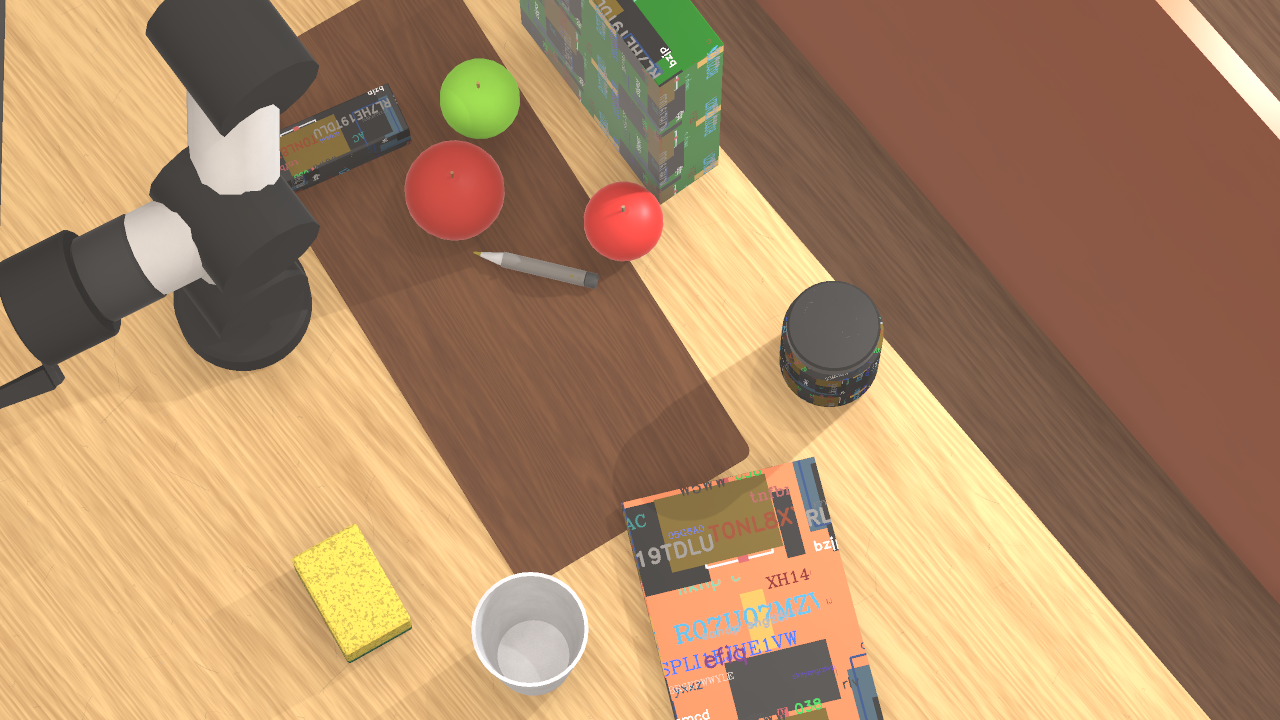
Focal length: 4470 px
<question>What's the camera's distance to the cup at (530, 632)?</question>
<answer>The cup at (530, 632) sits about 3.49 m away.</answer>
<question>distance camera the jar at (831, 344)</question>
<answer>Estimated at 3.45 m.</answer>
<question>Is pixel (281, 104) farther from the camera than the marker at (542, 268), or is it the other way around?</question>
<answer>Probably the marker at (542, 268).</answer>
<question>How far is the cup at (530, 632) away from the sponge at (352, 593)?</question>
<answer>Straight line: 0.14 m.</answer>
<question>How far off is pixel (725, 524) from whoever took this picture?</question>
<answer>Pixel (725, 524) sits about 3.50 m away.</answer>
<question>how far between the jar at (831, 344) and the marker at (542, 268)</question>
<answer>About 0.26 m apart.</answer>
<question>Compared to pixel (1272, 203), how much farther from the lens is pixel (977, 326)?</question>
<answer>About 0.86 m.</answer>
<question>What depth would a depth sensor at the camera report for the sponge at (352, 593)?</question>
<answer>Roughly 3.47 m.</answer>
